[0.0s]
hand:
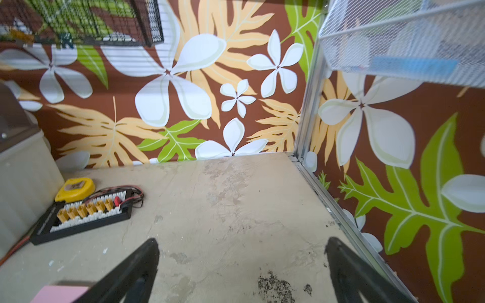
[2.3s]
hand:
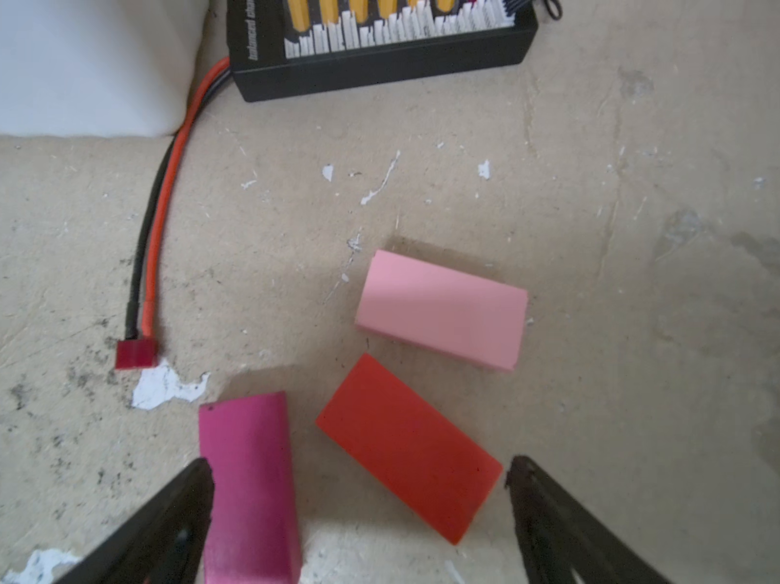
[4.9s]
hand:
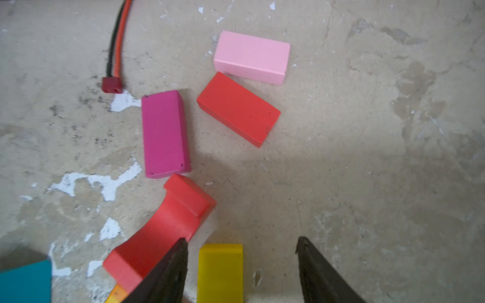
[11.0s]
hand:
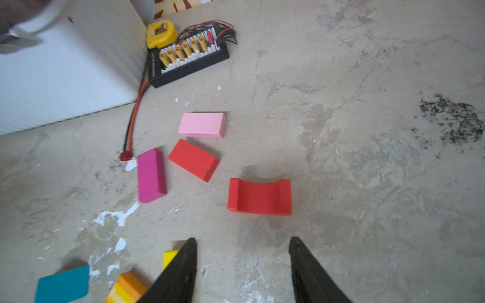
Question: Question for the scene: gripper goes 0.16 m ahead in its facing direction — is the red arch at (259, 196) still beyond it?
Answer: No

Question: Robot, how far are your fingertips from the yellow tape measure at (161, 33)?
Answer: Distance from the claw tips to the yellow tape measure at (161, 33) is estimated at 0.367 m.

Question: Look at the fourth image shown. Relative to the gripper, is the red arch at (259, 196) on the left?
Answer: No

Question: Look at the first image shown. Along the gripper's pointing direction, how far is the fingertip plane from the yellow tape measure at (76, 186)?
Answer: For the fingertips to be even with the yellow tape measure at (76, 186), the arm must advance 0.231 m.

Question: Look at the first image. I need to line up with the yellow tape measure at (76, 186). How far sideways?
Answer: With respect to the gripper tips, the lateral displacement of the yellow tape measure at (76, 186) is 0.347 m left.

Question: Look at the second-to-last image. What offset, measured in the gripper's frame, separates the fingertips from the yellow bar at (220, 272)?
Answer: The TCP reaches the yellow bar at (220, 272) after a tool-frame translation of 0.013 m left, 0.025 m down and 0.002 m forward.

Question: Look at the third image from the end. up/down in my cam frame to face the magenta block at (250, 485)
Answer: Per the wrist feed, pointing the jaws at the magenta block at (250, 485) needs a move down.

